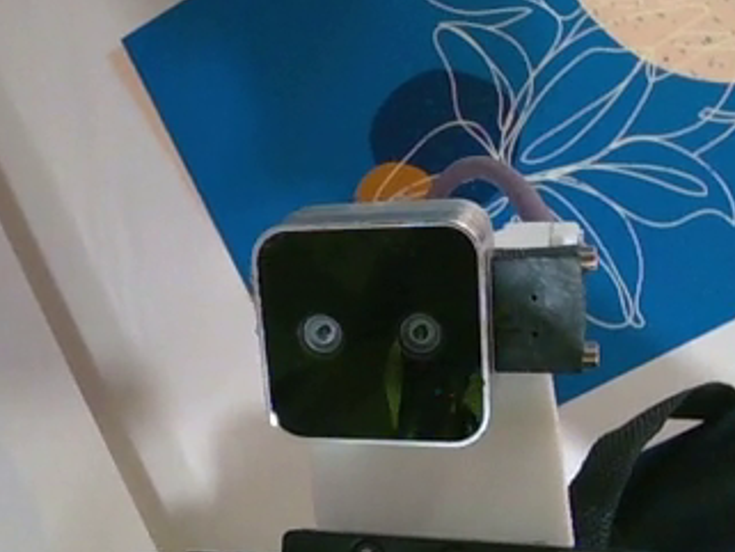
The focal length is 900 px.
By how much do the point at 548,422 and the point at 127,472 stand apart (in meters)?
0.565

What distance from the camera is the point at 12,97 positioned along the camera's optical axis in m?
0.731

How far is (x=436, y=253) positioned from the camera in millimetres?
158

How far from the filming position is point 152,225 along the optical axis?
712 millimetres

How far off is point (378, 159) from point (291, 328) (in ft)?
1.762

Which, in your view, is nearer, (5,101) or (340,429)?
(340,429)

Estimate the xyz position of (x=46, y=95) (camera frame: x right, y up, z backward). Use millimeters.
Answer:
(-266, 151, -728)

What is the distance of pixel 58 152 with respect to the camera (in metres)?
0.724

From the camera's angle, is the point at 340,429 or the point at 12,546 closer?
the point at 340,429

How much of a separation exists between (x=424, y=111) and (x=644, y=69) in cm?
15.8

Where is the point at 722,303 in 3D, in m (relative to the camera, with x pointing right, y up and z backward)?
(0.247, -0.020, -0.658)

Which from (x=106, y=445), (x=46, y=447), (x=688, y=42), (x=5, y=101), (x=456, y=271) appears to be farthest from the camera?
(x=5, y=101)

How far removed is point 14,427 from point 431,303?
1.420ft

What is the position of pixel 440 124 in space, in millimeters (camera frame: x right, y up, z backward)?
(54, 113, -689)

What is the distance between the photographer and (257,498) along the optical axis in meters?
0.691

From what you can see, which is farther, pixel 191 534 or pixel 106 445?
pixel 191 534

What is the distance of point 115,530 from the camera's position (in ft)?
1.878

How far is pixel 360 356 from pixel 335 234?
23 mm

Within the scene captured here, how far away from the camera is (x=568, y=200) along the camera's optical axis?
0.675 m

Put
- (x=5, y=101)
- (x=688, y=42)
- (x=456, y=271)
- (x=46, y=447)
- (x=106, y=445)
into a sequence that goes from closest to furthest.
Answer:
(x=456, y=271) → (x=46, y=447) → (x=106, y=445) → (x=688, y=42) → (x=5, y=101)

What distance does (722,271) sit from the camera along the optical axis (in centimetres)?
65.9

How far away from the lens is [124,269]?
0.712 meters

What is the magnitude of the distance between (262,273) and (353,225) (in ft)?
0.063
